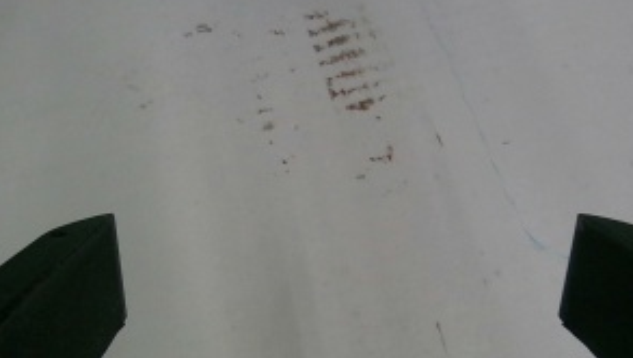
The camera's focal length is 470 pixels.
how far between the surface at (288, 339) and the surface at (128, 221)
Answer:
approx. 98mm
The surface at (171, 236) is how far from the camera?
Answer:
approx. 230mm
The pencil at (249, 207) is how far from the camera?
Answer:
pencil not found
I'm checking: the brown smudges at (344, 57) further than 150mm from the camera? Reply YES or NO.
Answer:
YES
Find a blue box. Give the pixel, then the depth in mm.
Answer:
blue box not found
